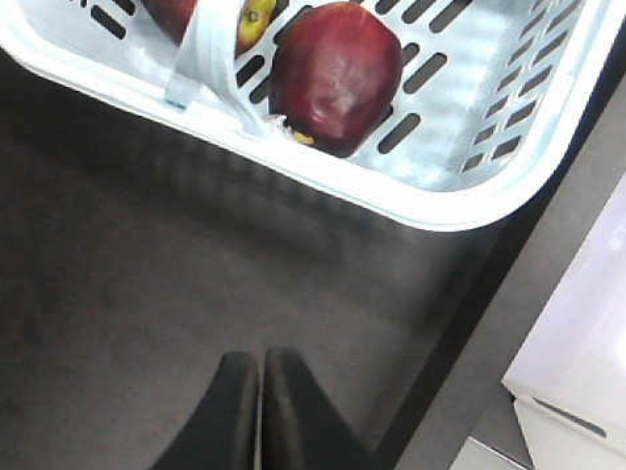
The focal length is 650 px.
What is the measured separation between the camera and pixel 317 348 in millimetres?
395

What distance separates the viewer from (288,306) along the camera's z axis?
1.304ft

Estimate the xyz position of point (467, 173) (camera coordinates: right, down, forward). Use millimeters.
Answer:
(75, -30, 324)

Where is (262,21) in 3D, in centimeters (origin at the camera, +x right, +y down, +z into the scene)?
(-2.9, -12.1, 36.8)

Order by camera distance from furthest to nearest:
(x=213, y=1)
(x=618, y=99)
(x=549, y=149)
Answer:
(x=618, y=99), (x=549, y=149), (x=213, y=1)

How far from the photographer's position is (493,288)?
35.4cm

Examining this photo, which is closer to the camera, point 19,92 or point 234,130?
point 234,130

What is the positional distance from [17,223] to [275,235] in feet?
0.560

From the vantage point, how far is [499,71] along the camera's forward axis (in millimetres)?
387

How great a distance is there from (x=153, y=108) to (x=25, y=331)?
22.0 centimetres

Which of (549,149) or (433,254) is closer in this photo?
(549,149)

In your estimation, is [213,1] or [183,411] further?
[183,411]

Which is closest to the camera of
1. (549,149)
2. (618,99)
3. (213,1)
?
(213,1)

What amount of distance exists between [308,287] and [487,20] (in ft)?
0.625

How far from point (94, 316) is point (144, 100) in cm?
18.9

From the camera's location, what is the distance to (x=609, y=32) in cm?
25.4

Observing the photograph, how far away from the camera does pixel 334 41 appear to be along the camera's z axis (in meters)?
0.334

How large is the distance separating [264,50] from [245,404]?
0.336 m

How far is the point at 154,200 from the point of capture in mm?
404

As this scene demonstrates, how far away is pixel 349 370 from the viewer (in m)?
0.393

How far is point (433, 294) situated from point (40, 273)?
24.8cm

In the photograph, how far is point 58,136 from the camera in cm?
41.0

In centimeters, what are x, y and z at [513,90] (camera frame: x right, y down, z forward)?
(9.7, -7.1, 32.8)
